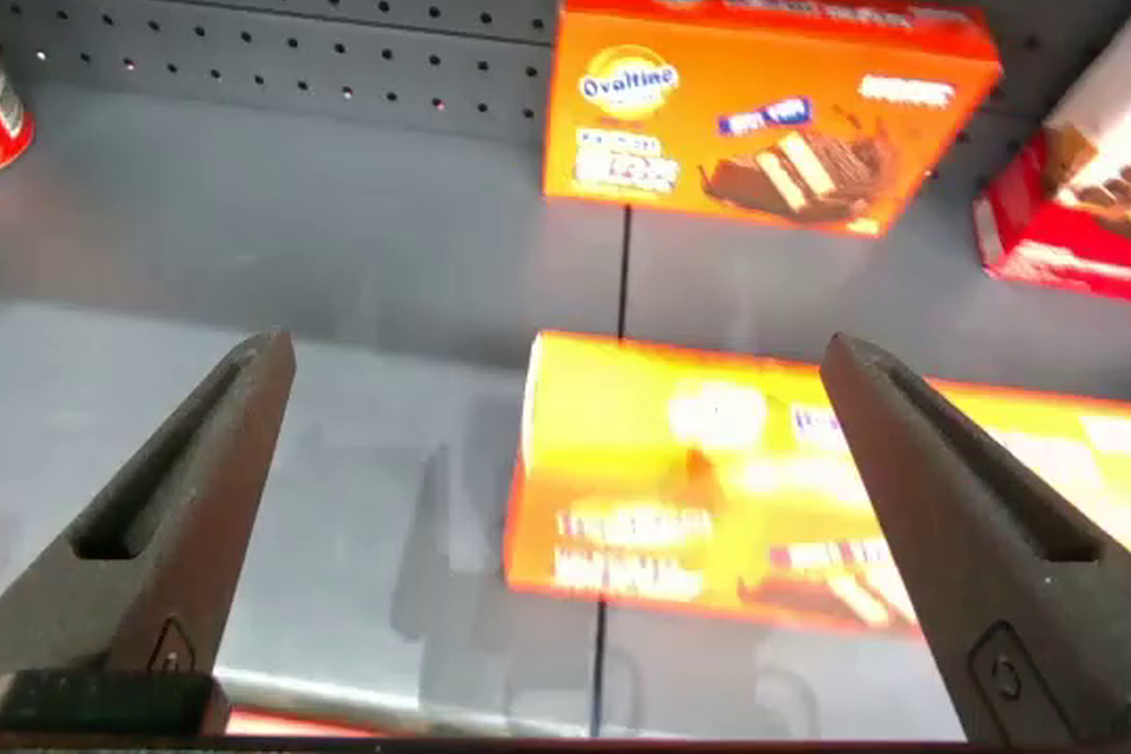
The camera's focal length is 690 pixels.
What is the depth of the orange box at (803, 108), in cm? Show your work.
Physical span ≈ 20.1 cm
Endpoints: (554, 80), (959, 127)
Apparent span = √((959 − 554)² + (127 − 80)²) = 408 px
Distance = focal length × physical span / apparent span = 690 × 20.1 / 408 = 34.0 cm
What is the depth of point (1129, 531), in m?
0.17
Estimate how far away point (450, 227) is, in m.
0.38
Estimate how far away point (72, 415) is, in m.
0.30
